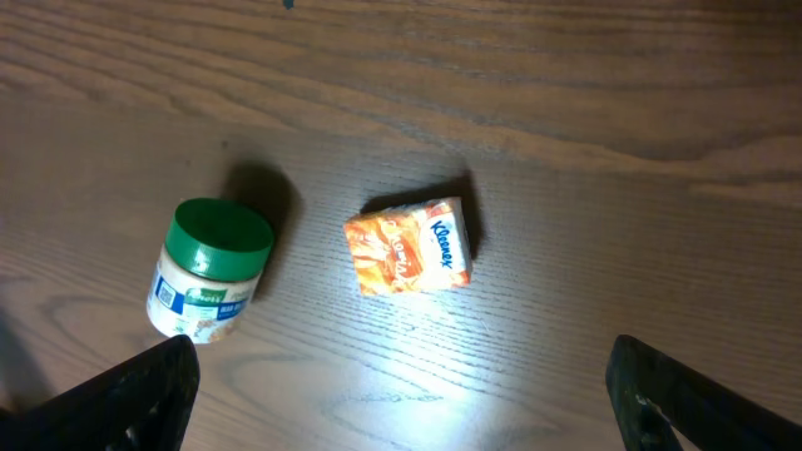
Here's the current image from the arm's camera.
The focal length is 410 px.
**If I'm facing the camera, should I look to my left or right of the green-lidded jar to find the orange packet at x=407, y=239?**
left

**Which object has less sideways clearance from the picture's left border, the orange packet at x=407, y=239 or the green-lidded jar?**
the green-lidded jar

